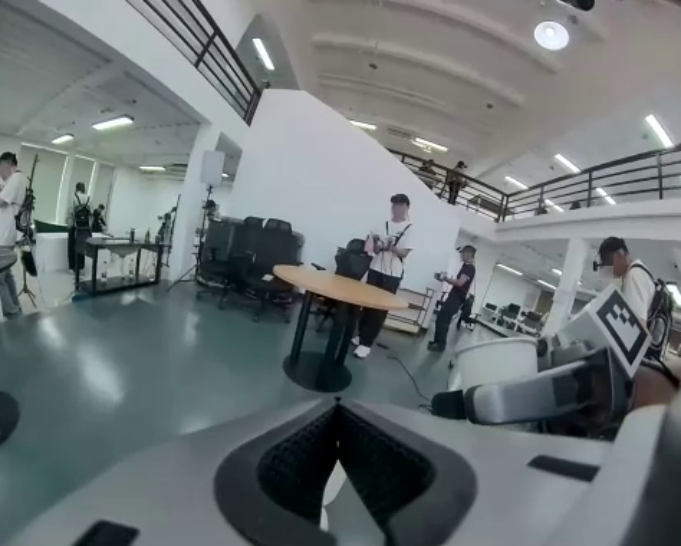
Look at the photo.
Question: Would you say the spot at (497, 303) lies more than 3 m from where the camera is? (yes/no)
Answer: yes

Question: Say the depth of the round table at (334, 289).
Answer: 1.19 m

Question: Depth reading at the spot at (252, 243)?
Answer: 2.69 m

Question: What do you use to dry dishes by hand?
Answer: A tea towel

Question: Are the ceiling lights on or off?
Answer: On

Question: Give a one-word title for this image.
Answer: Workspace

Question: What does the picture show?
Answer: A wide-angle view from a gripper in a large white room with a green floor, where several people stand among tables and black chairs.

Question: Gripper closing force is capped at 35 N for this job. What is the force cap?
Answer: The gripper's closing force is capped at 35 N.

